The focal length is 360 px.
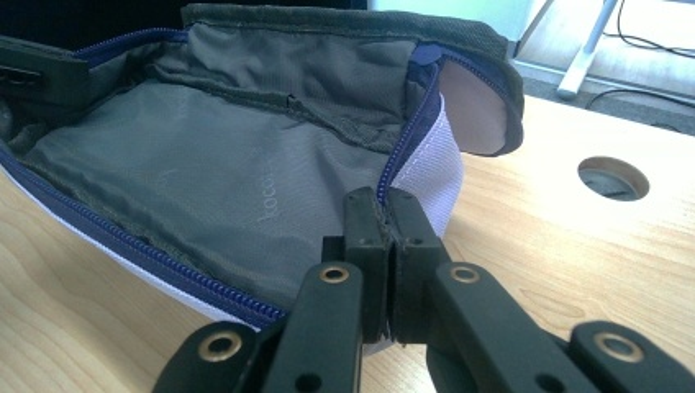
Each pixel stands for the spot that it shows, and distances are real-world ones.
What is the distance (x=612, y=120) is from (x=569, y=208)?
0.132 m

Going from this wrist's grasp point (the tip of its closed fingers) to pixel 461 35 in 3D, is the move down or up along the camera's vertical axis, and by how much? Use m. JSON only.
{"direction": "up", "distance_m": 0.079}

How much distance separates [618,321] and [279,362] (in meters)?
0.239

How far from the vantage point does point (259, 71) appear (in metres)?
0.191

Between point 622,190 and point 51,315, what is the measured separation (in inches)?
17.07

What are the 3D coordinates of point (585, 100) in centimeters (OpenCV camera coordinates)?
(90.8, -36.6, 133.5)

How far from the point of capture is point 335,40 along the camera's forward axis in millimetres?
176

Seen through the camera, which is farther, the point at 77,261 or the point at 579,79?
the point at 579,79

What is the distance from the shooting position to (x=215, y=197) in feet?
0.472

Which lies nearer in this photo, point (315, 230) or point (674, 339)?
point (315, 230)

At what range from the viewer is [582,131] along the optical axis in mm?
322

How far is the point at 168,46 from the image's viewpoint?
0.209 m

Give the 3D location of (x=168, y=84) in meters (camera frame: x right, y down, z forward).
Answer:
(-0.103, -0.065, 0.204)

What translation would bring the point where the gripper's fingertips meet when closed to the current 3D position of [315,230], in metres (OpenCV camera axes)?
(-0.019, 0.003, 0.008)

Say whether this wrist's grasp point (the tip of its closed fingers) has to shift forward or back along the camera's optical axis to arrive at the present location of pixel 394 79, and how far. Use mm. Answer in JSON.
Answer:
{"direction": "forward", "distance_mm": 50}

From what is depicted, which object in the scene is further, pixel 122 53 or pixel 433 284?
pixel 122 53

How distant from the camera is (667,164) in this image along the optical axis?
11.43 inches

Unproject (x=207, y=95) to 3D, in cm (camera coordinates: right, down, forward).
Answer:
(-7.7, -5.6, 19.7)

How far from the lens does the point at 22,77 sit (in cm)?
16.8

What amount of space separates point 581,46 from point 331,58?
1843mm

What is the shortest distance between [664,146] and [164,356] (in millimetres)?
420

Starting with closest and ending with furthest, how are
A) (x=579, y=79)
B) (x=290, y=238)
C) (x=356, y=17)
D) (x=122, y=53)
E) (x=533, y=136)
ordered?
(x=290, y=238) < (x=356, y=17) < (x=122, y=53) < (x=533, y=136) < (x=579, y=79)

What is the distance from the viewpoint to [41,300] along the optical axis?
0.245 m

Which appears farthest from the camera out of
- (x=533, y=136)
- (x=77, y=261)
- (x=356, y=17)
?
(x=533, y=136)

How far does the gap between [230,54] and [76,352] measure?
0.205 meters

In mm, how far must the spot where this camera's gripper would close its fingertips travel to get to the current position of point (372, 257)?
35

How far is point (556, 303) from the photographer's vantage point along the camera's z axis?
0.720ft
